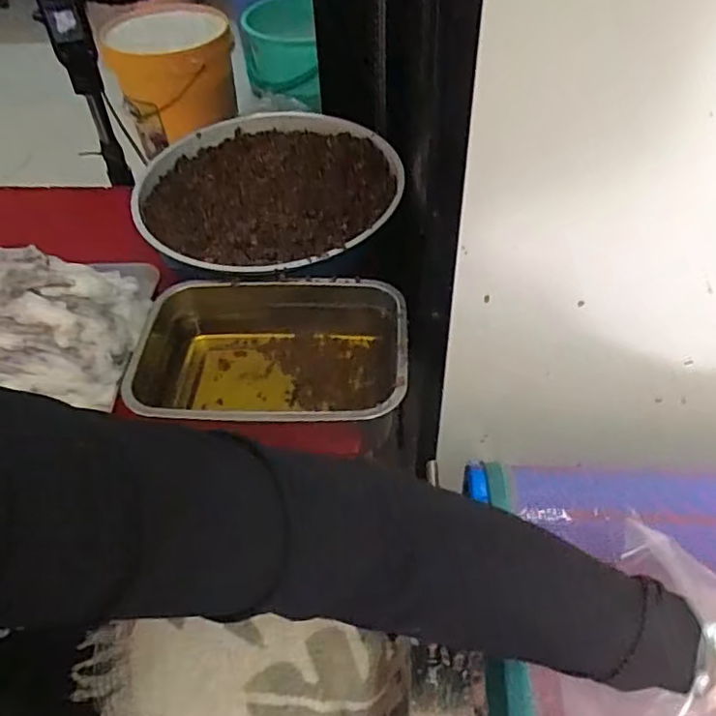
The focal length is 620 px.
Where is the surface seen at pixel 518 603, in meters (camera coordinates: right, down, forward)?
(0.081, 0.124, 0.313)

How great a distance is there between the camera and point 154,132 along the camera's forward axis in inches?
54.87

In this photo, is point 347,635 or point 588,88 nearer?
point 588,88

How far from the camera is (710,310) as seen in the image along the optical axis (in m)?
0.454

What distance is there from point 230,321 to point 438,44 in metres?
0.458

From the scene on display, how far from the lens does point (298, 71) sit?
4.532 feet

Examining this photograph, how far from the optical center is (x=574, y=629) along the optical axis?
315 millimetres

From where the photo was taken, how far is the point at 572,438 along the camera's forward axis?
58.9cm

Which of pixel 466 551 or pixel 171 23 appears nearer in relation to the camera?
pixel 466 551

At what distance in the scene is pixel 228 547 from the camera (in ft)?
0.919

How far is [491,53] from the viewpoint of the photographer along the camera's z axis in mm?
319

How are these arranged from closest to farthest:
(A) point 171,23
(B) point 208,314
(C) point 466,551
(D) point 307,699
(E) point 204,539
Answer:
(E) point 204,539
(C) point 466,551
(D) point 307,699
(B) point 208,314
(A) point 171,23

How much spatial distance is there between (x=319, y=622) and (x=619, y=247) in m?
0.326

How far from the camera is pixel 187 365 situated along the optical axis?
0.552m

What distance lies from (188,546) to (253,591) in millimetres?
38

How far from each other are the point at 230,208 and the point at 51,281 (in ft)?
0.670

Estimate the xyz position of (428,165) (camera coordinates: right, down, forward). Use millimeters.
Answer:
(61, -167, 540)

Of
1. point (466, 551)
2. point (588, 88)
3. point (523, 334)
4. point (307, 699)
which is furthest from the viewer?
point (523, 334)

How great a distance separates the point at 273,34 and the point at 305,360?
102.1cm

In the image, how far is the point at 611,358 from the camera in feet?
1.646

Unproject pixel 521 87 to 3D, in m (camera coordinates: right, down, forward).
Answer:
(0.089, -0.148, 0.341)

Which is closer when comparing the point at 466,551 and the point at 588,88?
the point at 466,551

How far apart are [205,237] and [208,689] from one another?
0.407m
